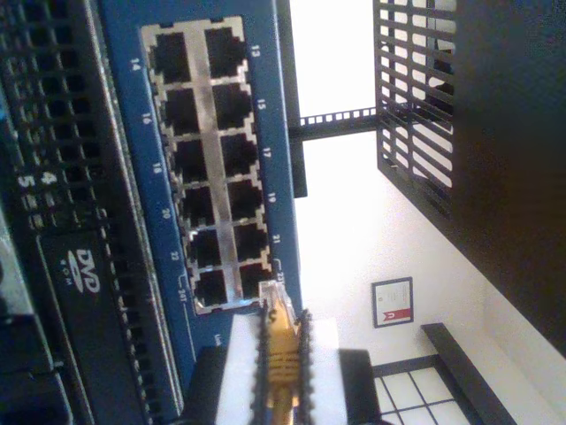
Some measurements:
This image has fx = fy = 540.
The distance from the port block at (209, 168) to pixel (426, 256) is 462 centimetres.
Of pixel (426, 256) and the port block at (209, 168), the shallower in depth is the port block at (209, 168).
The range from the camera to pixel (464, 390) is 438 centimetres.
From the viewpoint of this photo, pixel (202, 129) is 15 centimetres away.
